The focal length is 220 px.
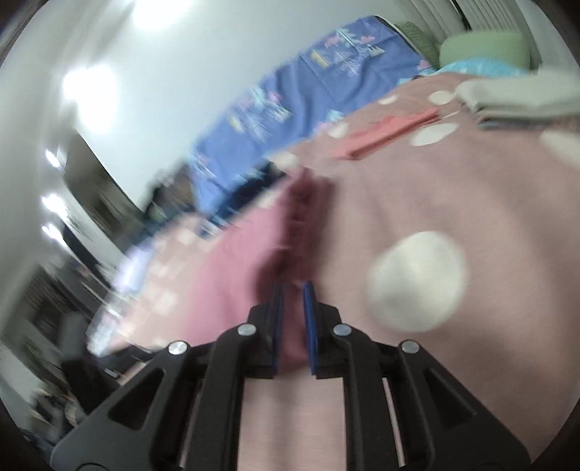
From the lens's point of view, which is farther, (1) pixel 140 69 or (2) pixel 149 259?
(1) pixel 140 69

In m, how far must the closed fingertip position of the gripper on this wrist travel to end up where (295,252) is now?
0.086

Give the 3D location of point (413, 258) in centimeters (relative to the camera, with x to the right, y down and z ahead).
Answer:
(8.2, 2.0, 13.2)

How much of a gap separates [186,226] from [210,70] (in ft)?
3.354

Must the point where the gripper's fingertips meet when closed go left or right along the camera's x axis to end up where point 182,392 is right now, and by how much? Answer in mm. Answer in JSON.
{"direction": "left", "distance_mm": 36}

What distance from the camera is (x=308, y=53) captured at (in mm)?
900

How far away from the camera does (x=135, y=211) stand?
3.498 m

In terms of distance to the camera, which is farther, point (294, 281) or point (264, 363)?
point (294, 281)

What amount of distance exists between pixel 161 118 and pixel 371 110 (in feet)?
4.899

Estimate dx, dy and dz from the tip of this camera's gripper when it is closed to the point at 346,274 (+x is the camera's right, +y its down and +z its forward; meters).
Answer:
(0.042, -0.002, 0.037)

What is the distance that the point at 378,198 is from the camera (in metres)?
0.202

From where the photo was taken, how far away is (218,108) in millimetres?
1234

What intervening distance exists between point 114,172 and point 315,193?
2312 millimetres

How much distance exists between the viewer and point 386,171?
226mm

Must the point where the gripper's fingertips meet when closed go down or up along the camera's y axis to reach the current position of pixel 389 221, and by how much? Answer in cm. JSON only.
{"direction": "up", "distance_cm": 4.4}

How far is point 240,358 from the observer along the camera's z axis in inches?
2.58

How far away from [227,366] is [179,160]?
163.1 cm

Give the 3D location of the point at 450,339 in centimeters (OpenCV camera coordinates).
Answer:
(8.2, 5.7, 8.2)

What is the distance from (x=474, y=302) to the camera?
83mm

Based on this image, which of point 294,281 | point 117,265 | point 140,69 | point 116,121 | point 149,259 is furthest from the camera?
point 117,265

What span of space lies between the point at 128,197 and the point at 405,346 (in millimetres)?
2475

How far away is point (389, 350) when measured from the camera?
71 mm

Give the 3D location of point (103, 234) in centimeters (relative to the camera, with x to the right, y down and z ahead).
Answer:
(-284.3, 8.0, 249.0)

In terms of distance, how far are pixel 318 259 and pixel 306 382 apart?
11.0 cm

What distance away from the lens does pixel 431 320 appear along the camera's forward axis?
9.8 cm

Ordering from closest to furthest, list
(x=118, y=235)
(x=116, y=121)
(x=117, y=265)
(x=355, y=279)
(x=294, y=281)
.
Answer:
(x=355, y=279) < (x=294, y=281) < (x=116, y=121) < (x=117, y=265) < (x=118, y=235)

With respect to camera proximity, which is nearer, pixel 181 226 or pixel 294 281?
pixel 294 281
